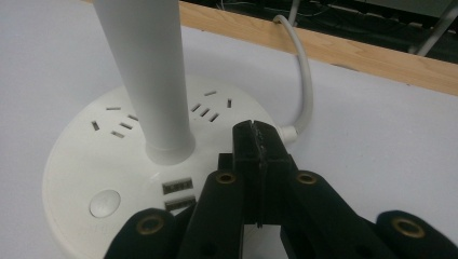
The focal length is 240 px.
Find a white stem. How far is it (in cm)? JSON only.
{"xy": [146, 69], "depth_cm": 7.3}
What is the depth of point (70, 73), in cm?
19.4
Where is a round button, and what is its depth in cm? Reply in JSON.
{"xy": [105, 204], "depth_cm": 9.8}
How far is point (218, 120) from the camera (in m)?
0.130
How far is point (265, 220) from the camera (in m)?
0.077
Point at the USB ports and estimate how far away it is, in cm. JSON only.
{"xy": [177, 187], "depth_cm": 10.4}
